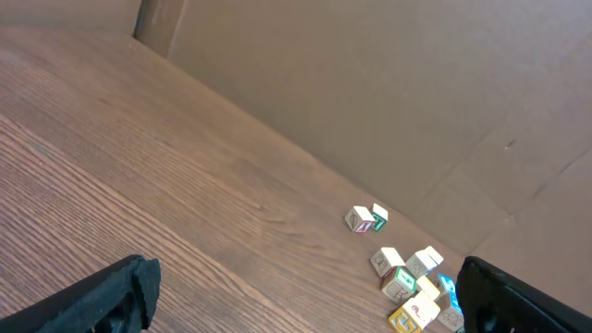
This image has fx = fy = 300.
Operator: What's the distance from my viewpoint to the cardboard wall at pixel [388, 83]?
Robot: 56.3 centimetres
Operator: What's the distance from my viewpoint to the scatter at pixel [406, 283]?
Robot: 38.1 centimetres
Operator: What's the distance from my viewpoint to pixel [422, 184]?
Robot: 60.5 centimetres
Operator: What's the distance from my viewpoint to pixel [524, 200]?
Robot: 55.6 centimetres
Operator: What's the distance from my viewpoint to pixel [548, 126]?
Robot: 50.6 centimetres
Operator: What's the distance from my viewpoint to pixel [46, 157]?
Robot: 29.3 centimetres
